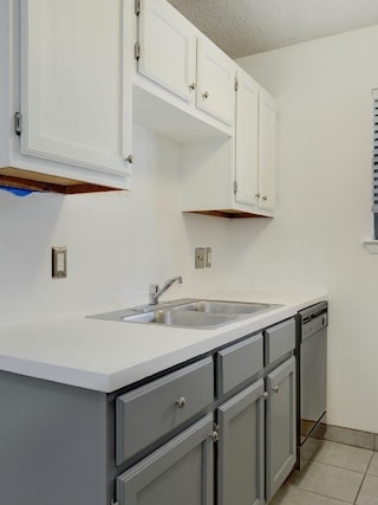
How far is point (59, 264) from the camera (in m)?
1.814
